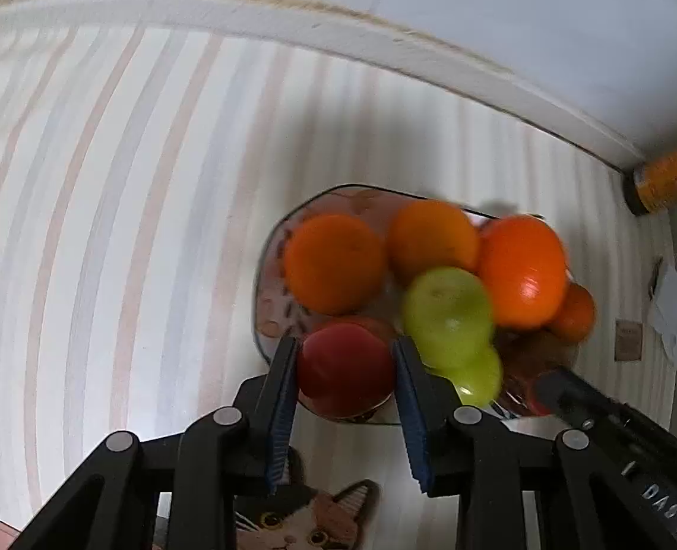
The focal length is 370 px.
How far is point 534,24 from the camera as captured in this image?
218 mm

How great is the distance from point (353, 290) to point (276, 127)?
0.149 metres

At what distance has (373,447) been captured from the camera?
248 millimetres

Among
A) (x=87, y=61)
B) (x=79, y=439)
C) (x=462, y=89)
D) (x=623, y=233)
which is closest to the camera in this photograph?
(x=79, y=439)

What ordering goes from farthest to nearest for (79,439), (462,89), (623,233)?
(623,233), (462,89), (79,439)

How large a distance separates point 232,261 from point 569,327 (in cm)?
25.6

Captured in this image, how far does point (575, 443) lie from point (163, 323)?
0.775ft

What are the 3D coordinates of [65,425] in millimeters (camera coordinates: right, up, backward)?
(-198, -113, -193)

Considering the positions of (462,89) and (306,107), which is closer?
(306,107)

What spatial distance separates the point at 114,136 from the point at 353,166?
0.636ft

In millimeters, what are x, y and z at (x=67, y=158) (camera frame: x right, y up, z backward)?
(-215, 87, -218)

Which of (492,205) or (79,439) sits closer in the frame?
(79,439)

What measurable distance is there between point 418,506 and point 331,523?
7.2cm

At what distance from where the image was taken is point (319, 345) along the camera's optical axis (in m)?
0.108

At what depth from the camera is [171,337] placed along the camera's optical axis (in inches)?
8.88

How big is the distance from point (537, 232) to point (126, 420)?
0.312 meters

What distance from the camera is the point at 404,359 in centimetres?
10.1

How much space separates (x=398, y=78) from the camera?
0.300 meters

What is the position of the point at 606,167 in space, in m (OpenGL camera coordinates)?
(0.352, 0.135, -0.368)

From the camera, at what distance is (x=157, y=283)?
0.228m

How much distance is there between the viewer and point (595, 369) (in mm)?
314

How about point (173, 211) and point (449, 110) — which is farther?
point (449, 110)

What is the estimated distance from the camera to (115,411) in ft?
0.679
